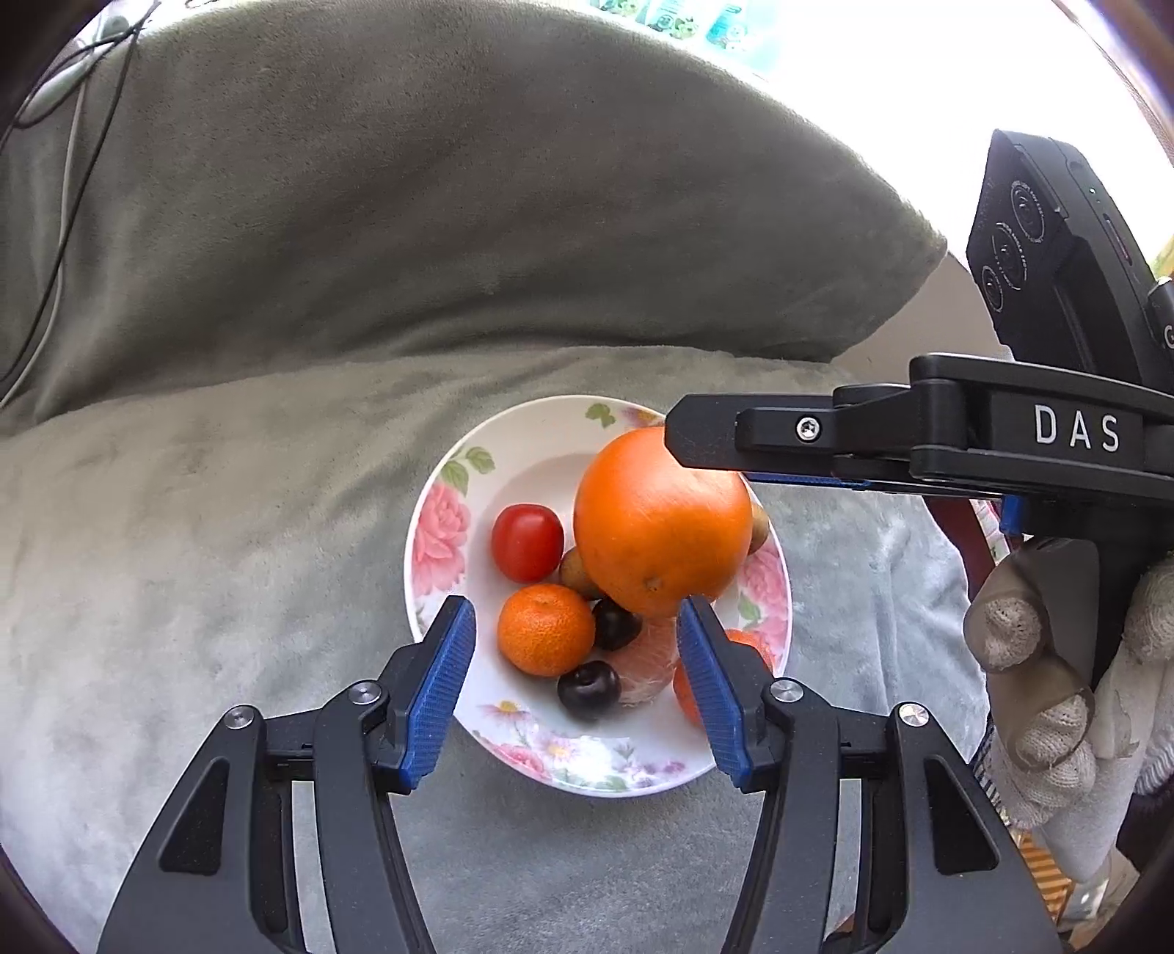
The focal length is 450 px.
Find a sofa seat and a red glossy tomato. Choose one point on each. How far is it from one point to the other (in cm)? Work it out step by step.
Sofa seat: pixel (219, 551), depth ~ 14.9 cm
Red glossy tomato: pixel (527, 541), depth ~ 17.6 cm
Difference across the image ~ 13.6 cm
Depth difference = 17.6 - 14.9 = 2.7 cm
Distance = sqrt(difference across the image**2 + depth difference**2) = sqrt(13.6**2 + 2.7**2) = 13.9 cm
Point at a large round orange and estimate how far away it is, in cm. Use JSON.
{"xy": [660, 525], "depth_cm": 14.4}
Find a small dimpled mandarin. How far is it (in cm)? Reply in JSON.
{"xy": [545, 629], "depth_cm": 15.6}
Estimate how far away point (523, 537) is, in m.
0.18
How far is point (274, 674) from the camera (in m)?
0.14
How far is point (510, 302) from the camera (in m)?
0.25
